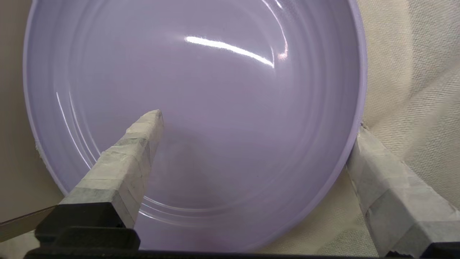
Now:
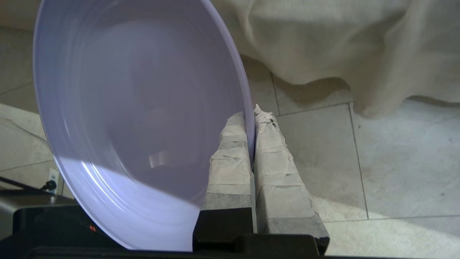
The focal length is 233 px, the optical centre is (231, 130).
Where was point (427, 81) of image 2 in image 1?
out of view
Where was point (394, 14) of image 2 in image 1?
out of view
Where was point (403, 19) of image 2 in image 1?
out of view
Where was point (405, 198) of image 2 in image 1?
out of view
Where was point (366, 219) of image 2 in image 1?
out of view
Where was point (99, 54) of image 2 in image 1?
out of view
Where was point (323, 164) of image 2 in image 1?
out of view
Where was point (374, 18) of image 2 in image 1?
out of view
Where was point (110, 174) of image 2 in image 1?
out of view
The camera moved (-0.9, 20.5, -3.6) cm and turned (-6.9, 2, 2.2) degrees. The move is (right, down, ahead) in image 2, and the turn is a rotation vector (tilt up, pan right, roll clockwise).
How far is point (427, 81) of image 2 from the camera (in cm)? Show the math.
Same point in image 1: out of view, so can't triangulate
Depth by eye ≈ 26.4 cm
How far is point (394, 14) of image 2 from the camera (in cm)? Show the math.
Same point in image 1: out of view, so can't triangulate
Depth by eye ≈ 18.5 cm
